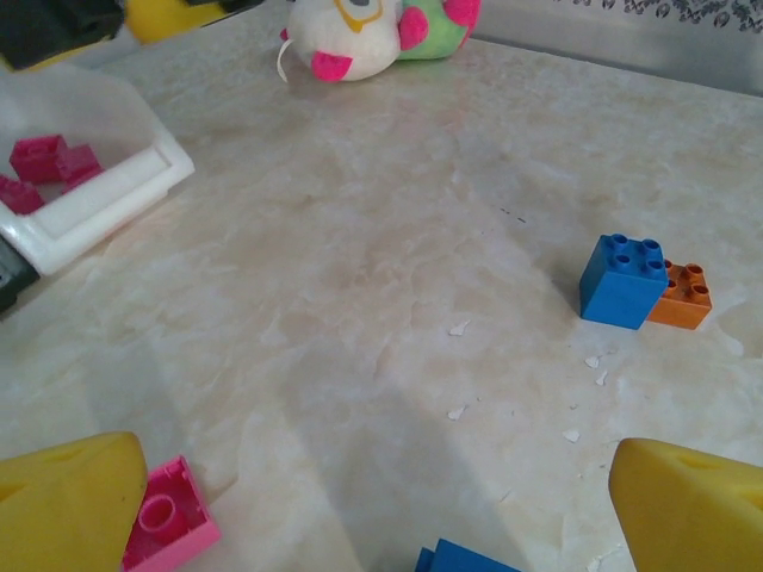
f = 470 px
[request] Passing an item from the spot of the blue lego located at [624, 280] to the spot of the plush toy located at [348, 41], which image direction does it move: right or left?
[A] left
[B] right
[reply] [A]
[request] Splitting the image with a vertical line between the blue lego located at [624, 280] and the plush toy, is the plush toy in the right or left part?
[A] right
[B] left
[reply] [B]
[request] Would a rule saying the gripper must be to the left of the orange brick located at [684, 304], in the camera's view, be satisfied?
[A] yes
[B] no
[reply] [A]
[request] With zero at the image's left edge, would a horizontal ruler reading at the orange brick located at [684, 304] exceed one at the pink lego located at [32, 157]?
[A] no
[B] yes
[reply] [B]
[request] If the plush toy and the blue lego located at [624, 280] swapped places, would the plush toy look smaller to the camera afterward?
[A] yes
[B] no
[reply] [B]
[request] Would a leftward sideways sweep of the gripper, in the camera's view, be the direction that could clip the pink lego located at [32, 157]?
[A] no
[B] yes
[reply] [B]
